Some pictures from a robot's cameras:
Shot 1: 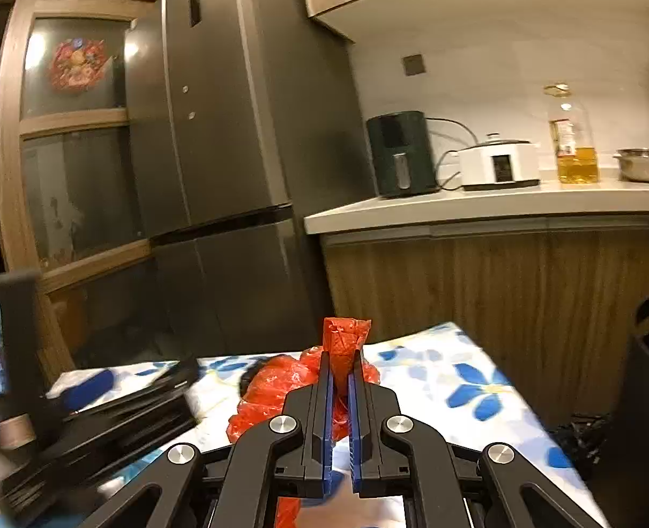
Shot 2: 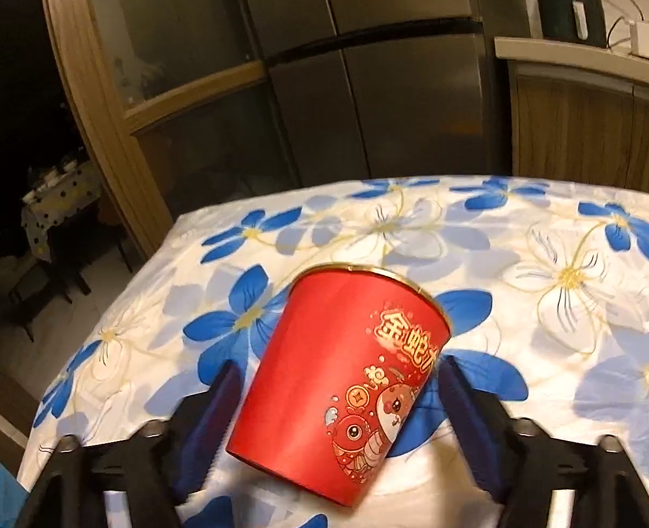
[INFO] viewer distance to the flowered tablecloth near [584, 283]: 159 mm
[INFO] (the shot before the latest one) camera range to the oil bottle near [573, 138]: 745 mm
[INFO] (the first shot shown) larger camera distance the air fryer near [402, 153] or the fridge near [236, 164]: the air fryer
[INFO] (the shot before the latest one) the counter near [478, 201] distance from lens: 672 mm
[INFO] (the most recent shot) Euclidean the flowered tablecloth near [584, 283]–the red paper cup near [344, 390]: 173 mm
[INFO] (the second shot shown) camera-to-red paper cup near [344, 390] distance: 97 mm
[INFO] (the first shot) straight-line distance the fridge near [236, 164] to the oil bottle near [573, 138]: 1022 mm
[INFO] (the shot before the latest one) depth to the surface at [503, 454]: 61 mm
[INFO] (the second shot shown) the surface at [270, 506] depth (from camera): 109 mm
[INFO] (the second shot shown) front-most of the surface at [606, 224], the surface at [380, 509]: the surface at [380, 509]
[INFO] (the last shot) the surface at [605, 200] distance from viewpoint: 230 mm
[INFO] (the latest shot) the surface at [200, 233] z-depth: 346 mm
